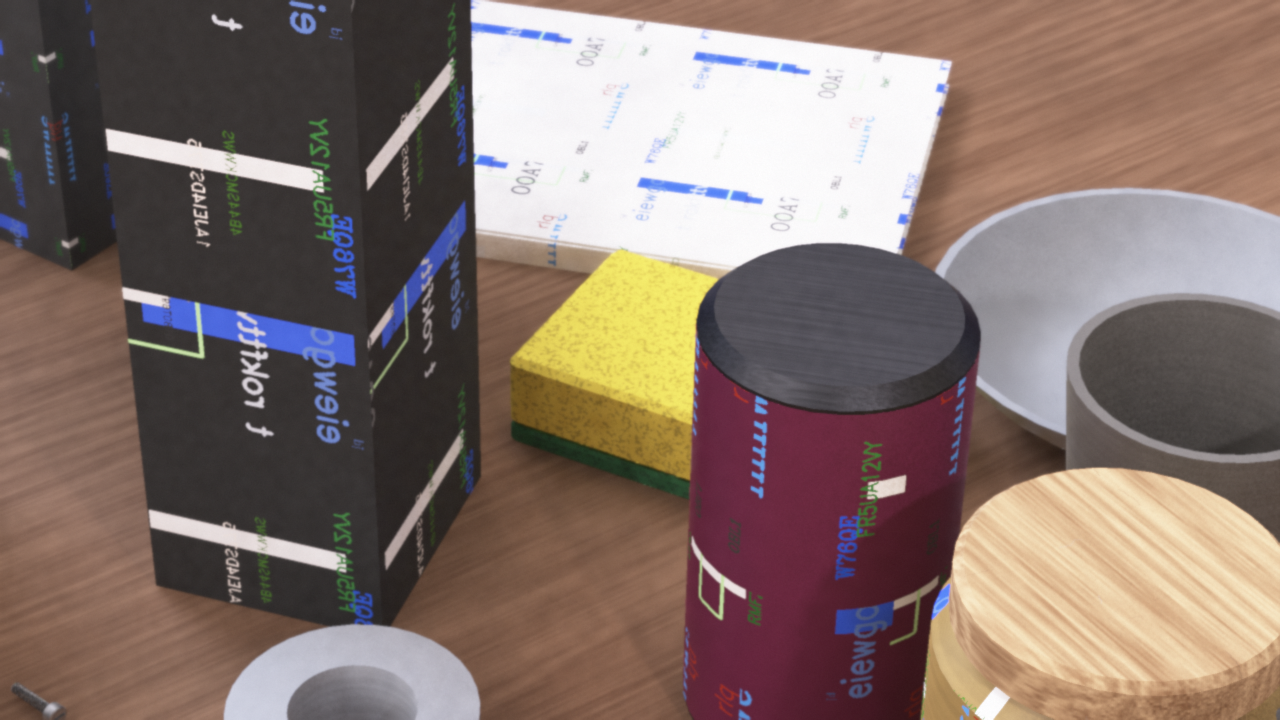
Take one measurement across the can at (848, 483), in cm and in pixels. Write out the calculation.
Actual size: about 6.5 cm
Edges: (690, 478), (964, 488)
Apparent size = sqrt((964 - 690)^2 + (488 - 478)^2) = 274 px
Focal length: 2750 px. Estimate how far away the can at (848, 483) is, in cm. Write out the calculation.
Depth = focal length * actual size / apparent size = 2750 * 6.5 / 274 = 65.2 cm
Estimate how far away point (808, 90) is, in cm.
93.6
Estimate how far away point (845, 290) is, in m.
0.641
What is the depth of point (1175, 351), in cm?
68.9
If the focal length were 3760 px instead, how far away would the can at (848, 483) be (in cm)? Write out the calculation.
Depth = focal length * actual size / apparent size = 3760 * 6.5 / 274 = 89.2 cm
